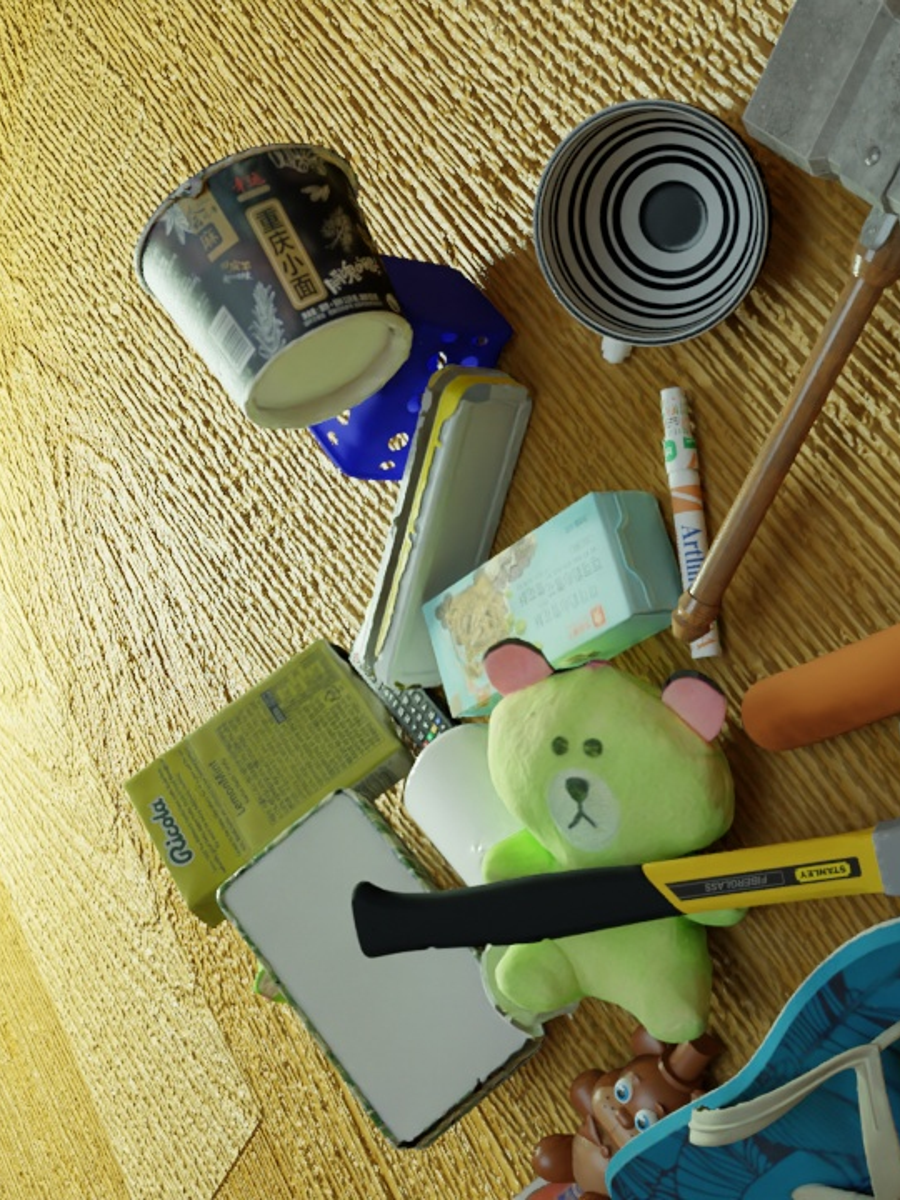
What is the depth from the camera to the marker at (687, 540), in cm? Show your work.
Opposite edges: (670, 386), (708, 659)
Real size across the line of sight ~ 14.8 cm
Size in the image = sqrt((708 - 670)**2 + (659 - 386)**2) = 276 px
Focal length ~ 1530 px
Depth = focal length * real size / size in the image = 1530 * 14.8 / 276 = 82.0 cm
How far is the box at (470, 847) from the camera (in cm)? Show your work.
Opposite edges: (434, 738), (560, 1016)
Real size across the line of sight ~ 18.0 cm
Size in the image = sqrt((560 - 434)**2 + (1016 - 738)**2) = 305 px
Depth = focal length * real size / size in the image = 1530 * 18.0 / 305 = 90.3 cm
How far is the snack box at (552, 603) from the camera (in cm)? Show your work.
Opposite edges: (434, 651), (673, 542)
Real size across the line of sight ~ 15.1 cm
Size in the image = sqrt((673 - 434)**2 + (651 - 542)**2) = 263 px
Depth = focal length * real size / size in the image = 1530 * 15.1 / 263 = 87.8 cm
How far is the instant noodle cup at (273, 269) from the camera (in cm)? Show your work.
Opposite edges: (221, 159), (320, 422)
Real size across the line of sight ~ 15.9 cm
Size in the image = sqrt((320 - 221)**2 + (422 - 159)**2) = 281 px
Depth = focal length * real size / size in the image = 1530 * 15.9 / 281 = 86.6 cm
